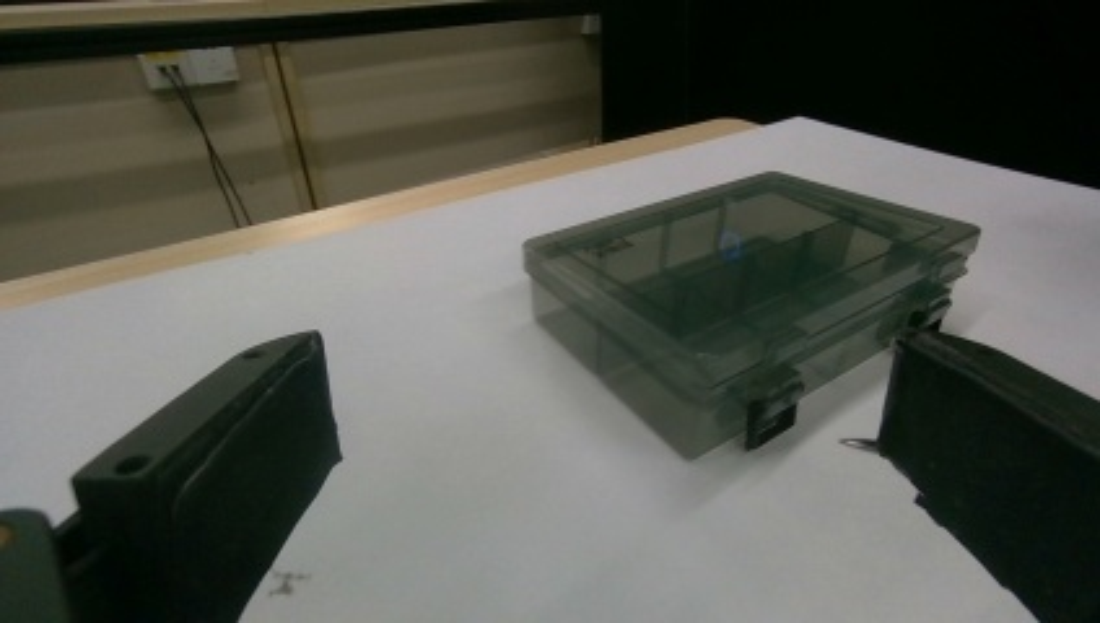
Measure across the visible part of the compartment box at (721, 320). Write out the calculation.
Physical size ≈ 20.9 cm
Endpoints: (579, 360), (974, 250)
Apparent size = √((974 − 579)² + (360 − 250)²) = 410 px
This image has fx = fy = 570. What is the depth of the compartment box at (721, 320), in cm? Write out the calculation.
Distance from the camera = focal length × physical size ÷ apparent size = 570 × 20.9 ÷ 410 = 29.1 cm
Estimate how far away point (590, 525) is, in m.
0.210
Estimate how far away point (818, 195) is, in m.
0.350
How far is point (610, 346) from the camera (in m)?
0.253
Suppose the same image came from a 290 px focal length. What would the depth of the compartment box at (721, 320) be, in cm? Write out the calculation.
Distance from the camera = focal length × physical size ÷ apparent size = 290 × 20.9 ÷ 410 = 14.8 cm
